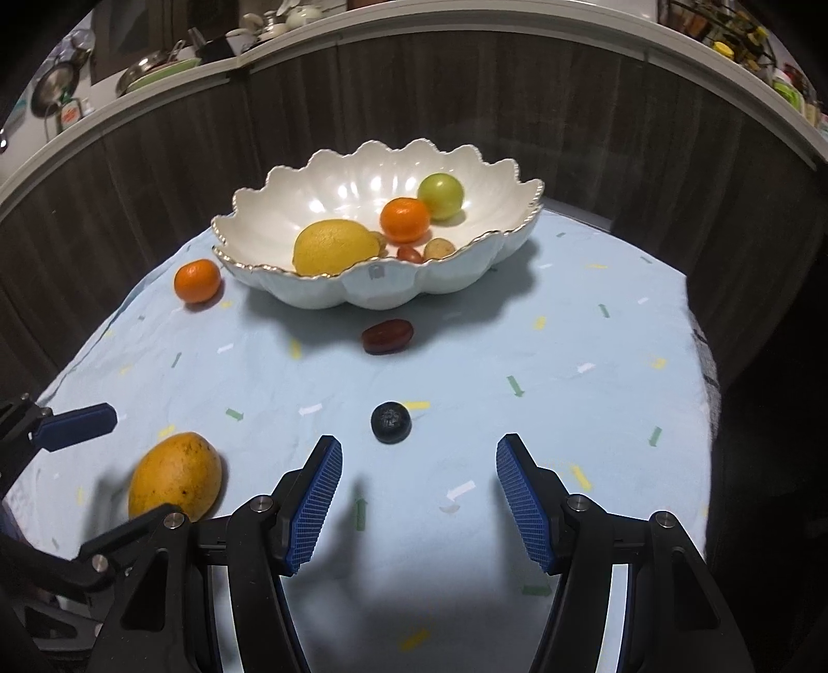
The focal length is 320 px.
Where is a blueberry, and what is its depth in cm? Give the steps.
Location: (390, 422)
Opposite edges: (384, 402), (397, 442)
Size in the image = sqrt((397 - 384)**2 + (442 - 402)**2) = 42 px
Actual size ~ 2.2 cm
Distance = focal length * actual size / size in the image = 320 * 2.2 / 42 = 16.8 cm
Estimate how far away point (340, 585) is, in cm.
11.4
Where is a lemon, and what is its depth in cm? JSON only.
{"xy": [333, 246], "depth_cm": 19.7}
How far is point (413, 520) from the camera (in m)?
0.135
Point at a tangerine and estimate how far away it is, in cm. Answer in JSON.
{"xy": [196, 279], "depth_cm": 22.0}
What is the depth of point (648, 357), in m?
0.186
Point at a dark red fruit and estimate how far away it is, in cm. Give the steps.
Location: (387, 335)
Opposite edges: (361, 344), (414, 330)
Size in the image = sqrt((414 - 361)**2 + (344 - 330)**2) = 55 px
Actual size ~ 3.4 cm
Distance = focal length * actual size / size in the image = 320 * 3.4 / 55 = 19.8 cm
